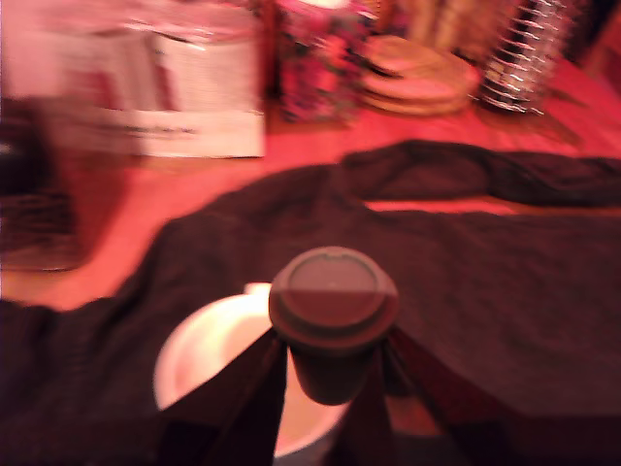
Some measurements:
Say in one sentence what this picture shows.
The picture shows a dark, capsule-like object held in a gripper over a dark cloth and a round white item, with assorted things in the reddish background.
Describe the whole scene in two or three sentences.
A gripper holds a dark, round-topped object above a round white item on a dark cloth. The cloth is spread over a surface that looks red and orange under reddish light. Behind it are a pale box-like item, a patterned container, some round wooden-looking pieces and a shiny metal coil-like object.
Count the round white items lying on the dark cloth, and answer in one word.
One
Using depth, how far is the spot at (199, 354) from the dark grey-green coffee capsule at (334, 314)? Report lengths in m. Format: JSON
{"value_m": 0.131}
